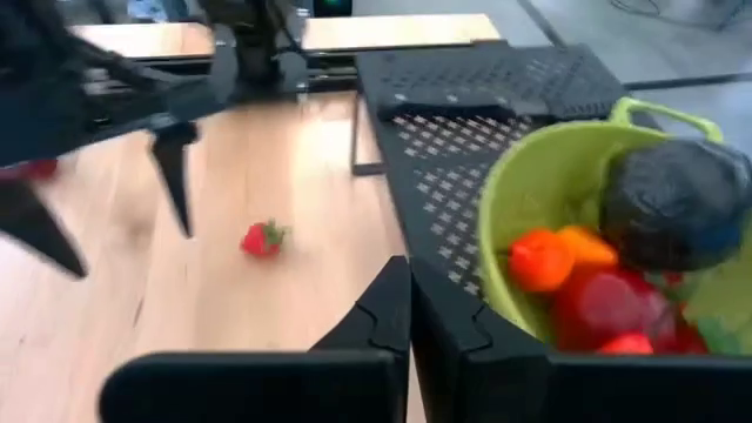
What's the distance to the small strawberry at (264, 236) from the camera position in metres?
0.379 metres.

Could you work out the distance between the fruit at (542, 257) and the small strawberry at (264, 236) in metres?
0.274 metres.

How wide do my fingers need to spread to hold the small strawberry at (264, 236) in metres?
0.036 metres.

